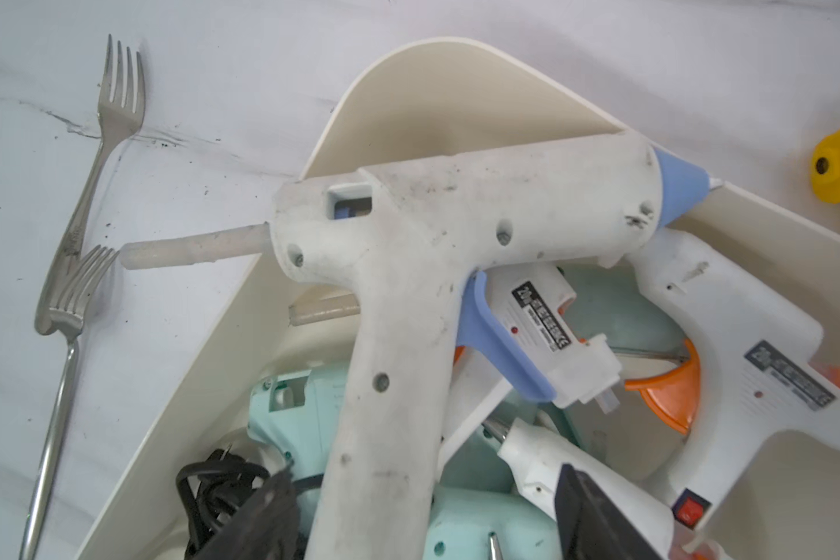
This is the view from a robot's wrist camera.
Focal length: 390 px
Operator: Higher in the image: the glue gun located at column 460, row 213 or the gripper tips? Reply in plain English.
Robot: In the image, the glue gun located at column 460, row 213 appears higher than the gripper tips.
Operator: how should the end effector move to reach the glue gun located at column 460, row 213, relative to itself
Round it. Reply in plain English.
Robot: Head 0.01 meters to the right, 0.05 meters up and 0.05 meters forward.
